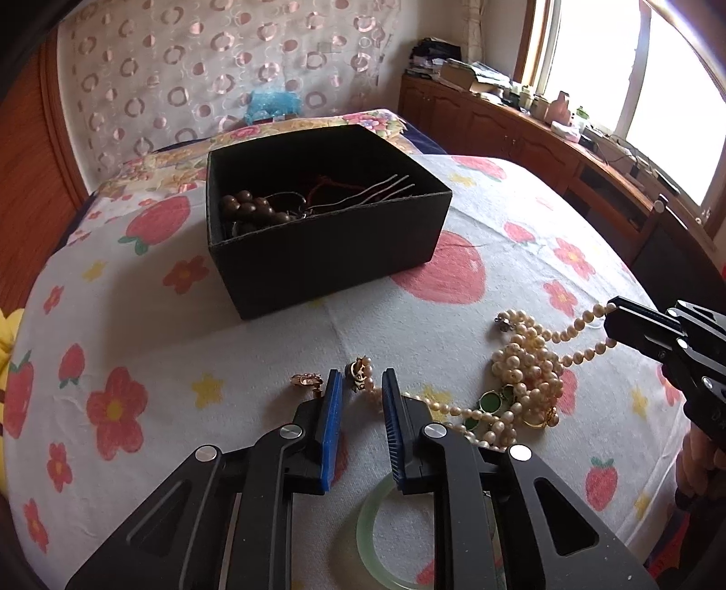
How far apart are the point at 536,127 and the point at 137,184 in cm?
172.4

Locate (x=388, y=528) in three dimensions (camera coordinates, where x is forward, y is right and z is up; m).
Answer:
(0.092, 0.011, -0.094)

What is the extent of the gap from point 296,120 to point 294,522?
142.8 centimetres

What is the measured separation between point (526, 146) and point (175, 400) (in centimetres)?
151.7

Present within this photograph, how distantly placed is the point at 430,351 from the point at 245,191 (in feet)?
0.542

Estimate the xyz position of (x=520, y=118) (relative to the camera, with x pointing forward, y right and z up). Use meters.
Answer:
(0.966, 0.773, 0.931)

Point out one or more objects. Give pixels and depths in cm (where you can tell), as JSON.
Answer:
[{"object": "gold earring", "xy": [306, 380], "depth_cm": 12.4}, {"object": "black box", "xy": [327, 236], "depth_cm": 12.6}, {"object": "jade bangle", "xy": [386, 540]}, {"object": "wooden sideboard", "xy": [545, 136], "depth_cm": 89.3}]

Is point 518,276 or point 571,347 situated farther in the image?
point 518,276

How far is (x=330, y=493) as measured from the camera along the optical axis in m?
0.101

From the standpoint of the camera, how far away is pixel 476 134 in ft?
4.162

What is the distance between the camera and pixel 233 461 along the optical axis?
0.066m

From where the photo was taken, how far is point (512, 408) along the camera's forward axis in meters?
0.118

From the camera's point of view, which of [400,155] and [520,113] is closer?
[400,155]

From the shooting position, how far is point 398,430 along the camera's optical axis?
3.15 inches

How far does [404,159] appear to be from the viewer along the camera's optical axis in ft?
0.539

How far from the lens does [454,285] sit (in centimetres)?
17.6

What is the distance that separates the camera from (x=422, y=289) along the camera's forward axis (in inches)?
6.77

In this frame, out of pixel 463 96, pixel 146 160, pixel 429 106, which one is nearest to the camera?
pixel 146 160
